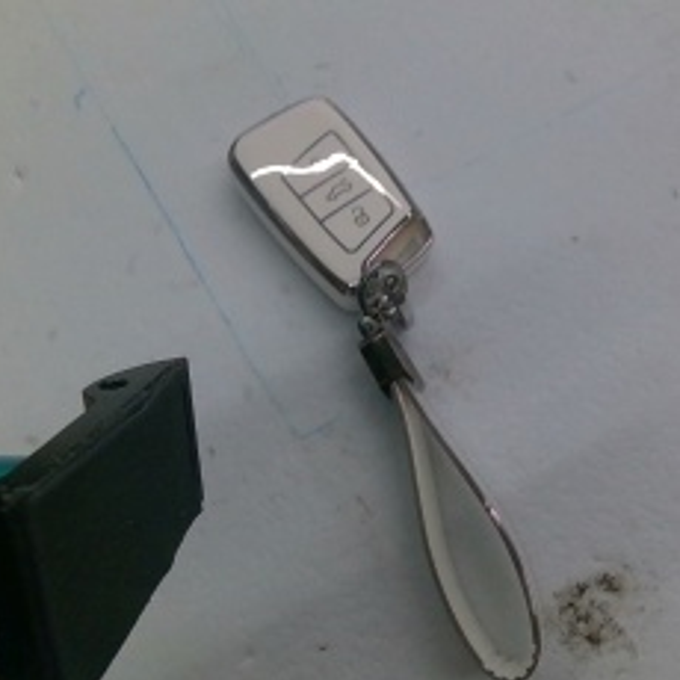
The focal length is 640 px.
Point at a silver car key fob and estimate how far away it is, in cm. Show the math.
Position in the image: (329, 199)
Edge pixels: (280, 237), (381, 160)
Size in the image = √((381 − 280)² + (237 − 160)²) = 127 px
Actual size ≈ 3.9 cm
Depth = focal length × actual size / size in the image = 640 × 3.9 / 127 = 19.7 cm
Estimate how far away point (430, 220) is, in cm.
20.4
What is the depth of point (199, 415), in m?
0.18
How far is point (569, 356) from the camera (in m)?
0.19
